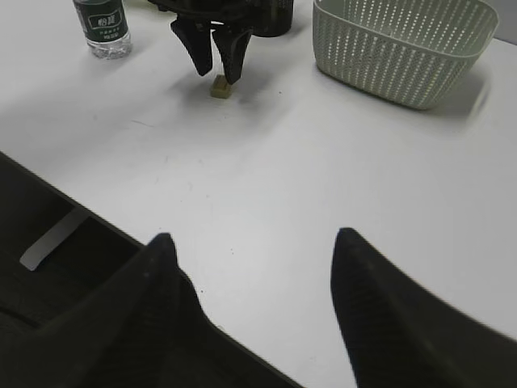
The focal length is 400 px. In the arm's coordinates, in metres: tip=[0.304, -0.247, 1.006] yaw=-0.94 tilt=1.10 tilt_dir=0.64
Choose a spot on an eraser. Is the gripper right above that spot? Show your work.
Eraser: pixel (221, 86)
Where the gripper would land: below the image
Gap right in the image ≈ -0.042 m
Gap up in the image ≈ 0.350 m
Image right, in the arm's axes = (cos(yaw), sin(yaw)) = (cos(-0.94), sin(-0.94)) = (0.590, -0.808)
Image up, in the arm's axes = (-sin(yaw), cos(yaw)) = (0.808, 0.590)
Move = gap right · image right + gap up · image up = -0.042 · (0.590, -0.808) + 0.350 · (0.808, 0.590) = (0.258, 0.240) m
Goal = tip + move = (0.304, -0.247) + (0.258, 0.240) = (0.562, -0.007) m
Length of the move = √(0.258² + 0.240²) = 0.352 m
Lined up (within 0.02 m)? 0.352 ≥ 0.02, so no
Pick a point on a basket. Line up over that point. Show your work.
Basket: pixel (404, 50)
Where the gripper would land: below the image
Gap right in the image ≈ 0.167 m
Gap up in the image ≈ 0.327 m
Image right, in the arm's axes = (cos(yaw), sin(yaw)) = (cos(-0.94), sin(-0.94)) = (0.590, -0.808)
Image up, in the arm's axes = (-sin(yaw), cos(yaw)) = (0.808, 0.590)
Move = gap right · image right + gap up · image up = 0.167 · (0.590, -0.808) + 0.327 · (0.808, 0.590) = (0.363, 0.058) m
Goal = tip + move = (0.304, -0.247) + (0.363, 0.058) = (0.667, -0.189) m
Length of the move = √(0.363² + 0.058²) = 0.368 m
Lined up to begin with (within 0.02 m)? 0.368 ≥ 0.02, so no
